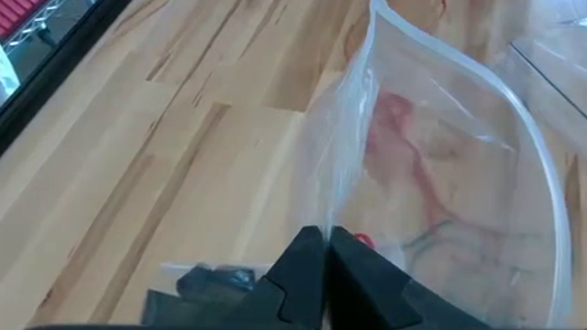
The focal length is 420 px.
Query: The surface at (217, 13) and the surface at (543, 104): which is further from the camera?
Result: The surface at (217, 13)
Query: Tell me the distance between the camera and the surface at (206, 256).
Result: 29.3 cm
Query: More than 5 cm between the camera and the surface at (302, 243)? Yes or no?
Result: Yes
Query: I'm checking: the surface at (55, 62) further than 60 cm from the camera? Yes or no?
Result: No
